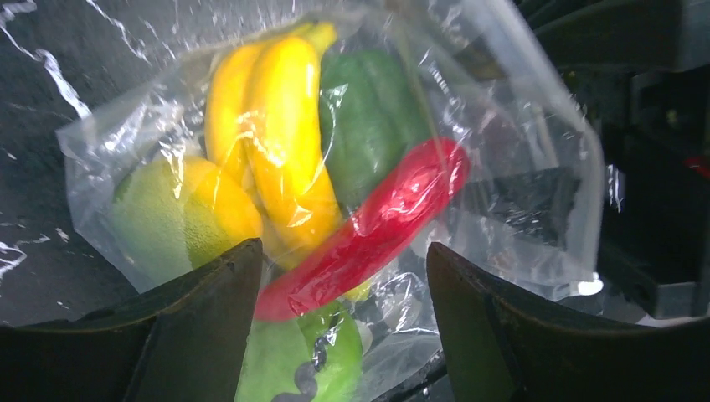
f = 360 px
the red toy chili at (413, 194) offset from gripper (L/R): 30 millimeters right
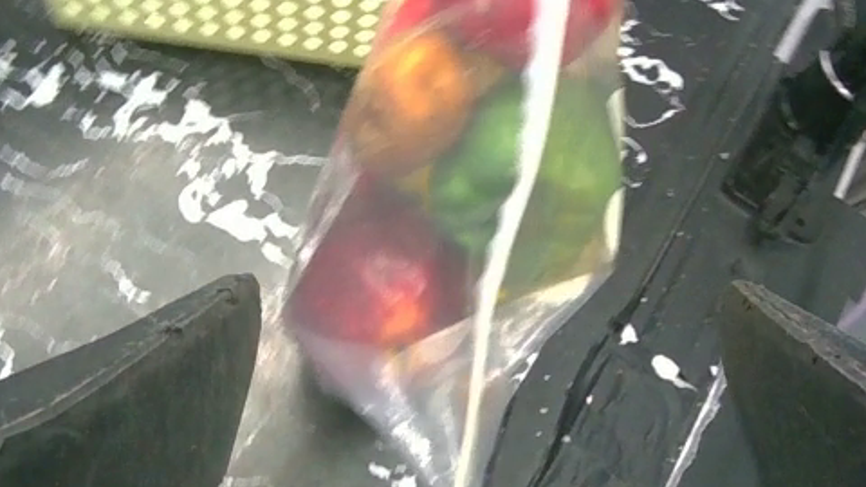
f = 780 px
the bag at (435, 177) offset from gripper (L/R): 18 millimeters left
